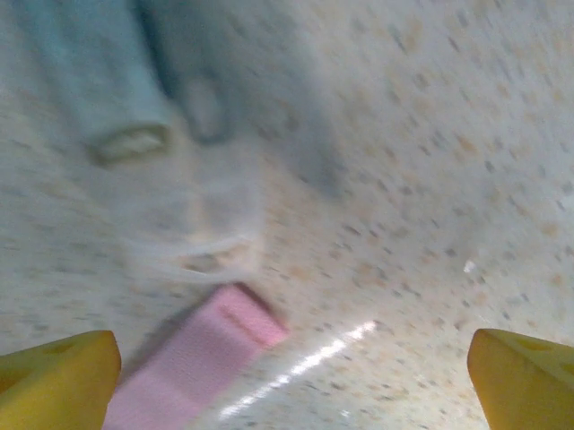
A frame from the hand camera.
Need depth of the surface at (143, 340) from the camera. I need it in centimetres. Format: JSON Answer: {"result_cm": 12.1}
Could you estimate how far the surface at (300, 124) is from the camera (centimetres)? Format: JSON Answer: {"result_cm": 9.9}
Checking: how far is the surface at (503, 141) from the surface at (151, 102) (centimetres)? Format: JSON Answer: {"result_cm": 9.4}
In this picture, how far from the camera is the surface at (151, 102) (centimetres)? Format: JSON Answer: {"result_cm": 8.3}
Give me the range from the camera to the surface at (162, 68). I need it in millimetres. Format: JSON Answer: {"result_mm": 92}
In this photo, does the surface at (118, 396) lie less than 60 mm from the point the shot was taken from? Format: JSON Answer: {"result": false}
